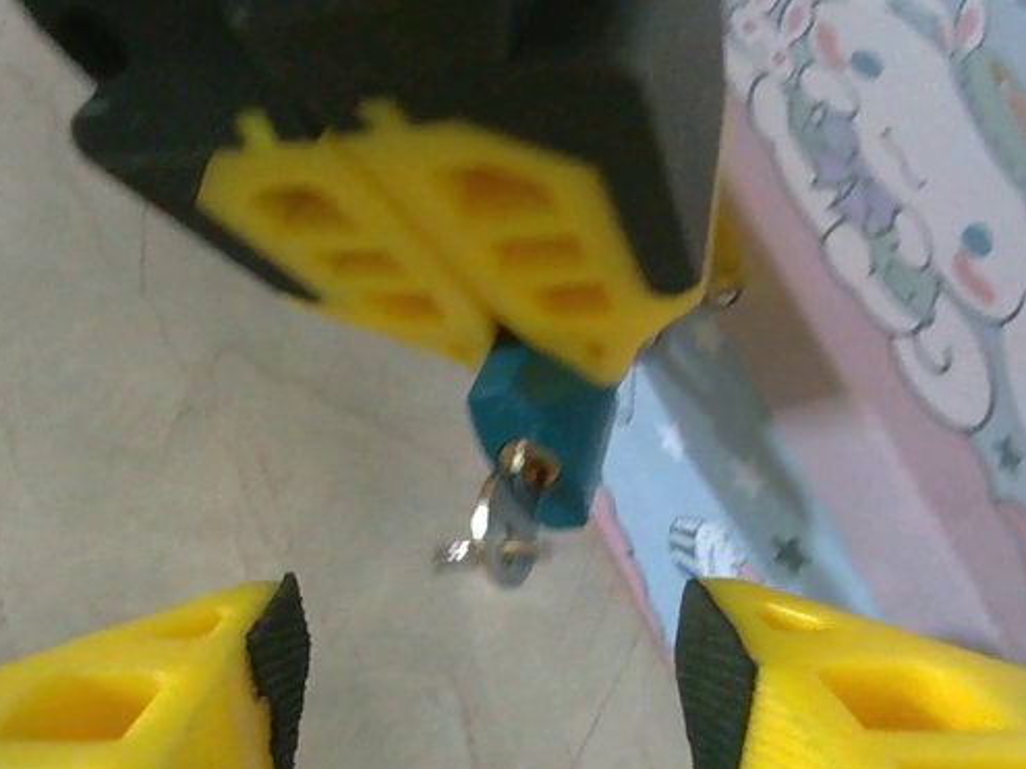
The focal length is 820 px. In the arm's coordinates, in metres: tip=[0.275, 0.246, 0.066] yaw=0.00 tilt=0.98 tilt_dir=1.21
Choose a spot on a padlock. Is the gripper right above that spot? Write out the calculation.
Padlock: at (539, 409)
Going straight down, the gripper lands at: (340, 647)
Offset right in the image ≈ 0.004 m
Offset up in the image ≈ 0.025 m
Image right, in the arm's axes = (cos(yaw), sin(yaw)) = (cos(0.00), sin(0.00)) = (1.000, 0.000)
Image up, in the arm's axes = (-sin(yaw), cos(yaw)) = (0.000, 1.000)
Move = offset right × image right + offset up × image up = 0.004 × (1.000, 0.000) + 0.025 × (0.000, 1.000) = (0.004, 0.025) m
Target = tip + move = (0.275, 0.246) + (0.004, 0.025) = (0.279, 0.271) m
Distance to move = √(0.004² + 0.025²) = 0.025 m
Lined up (within 0.02 m)? 0.025 ≥ 0.02, so no
